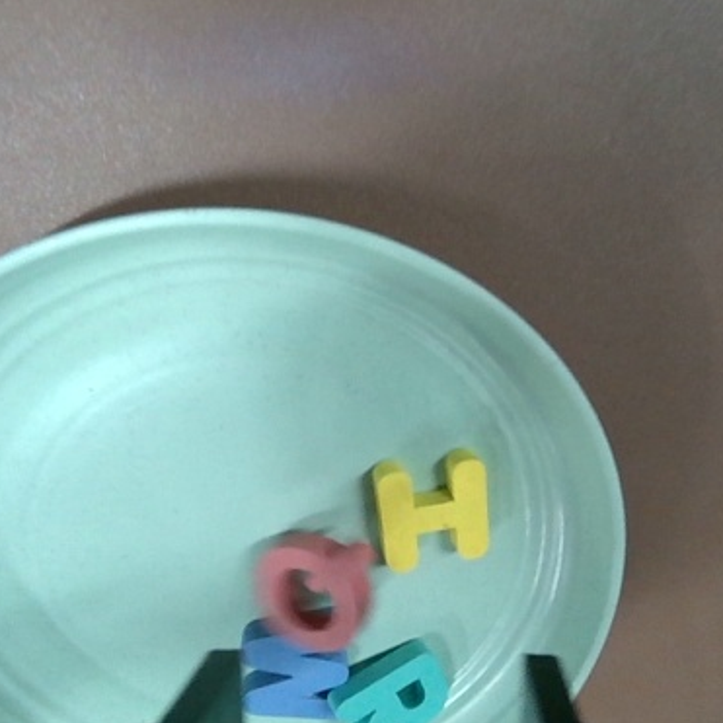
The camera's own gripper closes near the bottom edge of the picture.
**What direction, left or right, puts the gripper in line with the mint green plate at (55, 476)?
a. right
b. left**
b

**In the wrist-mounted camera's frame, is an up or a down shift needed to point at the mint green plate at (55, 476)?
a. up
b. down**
a

